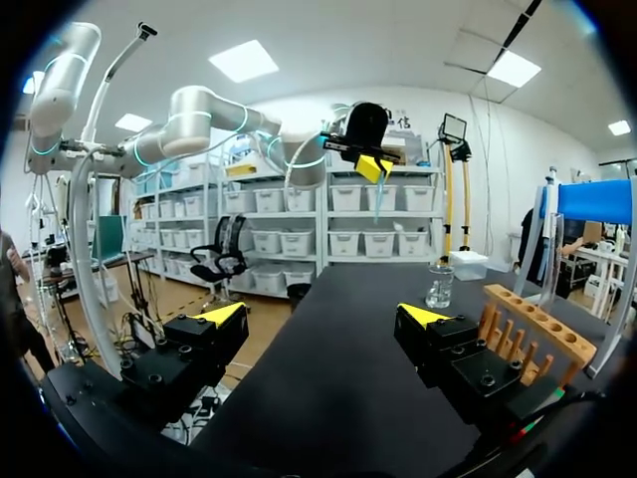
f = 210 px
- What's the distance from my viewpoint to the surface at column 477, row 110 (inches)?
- about 75 inches
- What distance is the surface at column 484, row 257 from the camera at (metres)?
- about 0.51 metres
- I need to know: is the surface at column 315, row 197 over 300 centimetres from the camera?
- no
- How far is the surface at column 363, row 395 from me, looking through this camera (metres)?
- about 0.18 metres
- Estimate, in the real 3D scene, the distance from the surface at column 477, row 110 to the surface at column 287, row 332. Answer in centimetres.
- about 324 centimetres
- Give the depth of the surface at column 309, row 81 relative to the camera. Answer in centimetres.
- about 215 centimetres
